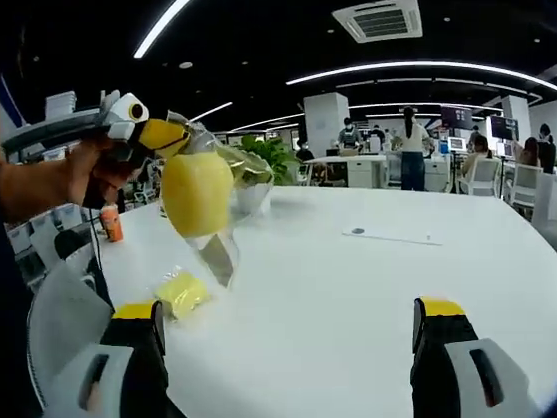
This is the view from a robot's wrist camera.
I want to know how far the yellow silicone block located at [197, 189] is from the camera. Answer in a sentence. That's 15.5 cm.
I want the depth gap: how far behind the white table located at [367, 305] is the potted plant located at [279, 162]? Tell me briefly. Roughly 52.1 cm.
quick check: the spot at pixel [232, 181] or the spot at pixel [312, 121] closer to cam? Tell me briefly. Going with the spot at pixel [232, 181].
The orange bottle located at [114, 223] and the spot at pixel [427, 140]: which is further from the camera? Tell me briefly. The spot at pixel [427, 140], by depth.
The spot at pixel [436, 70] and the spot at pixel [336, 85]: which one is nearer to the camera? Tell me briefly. Closer: the spot at pixel [436, 70]
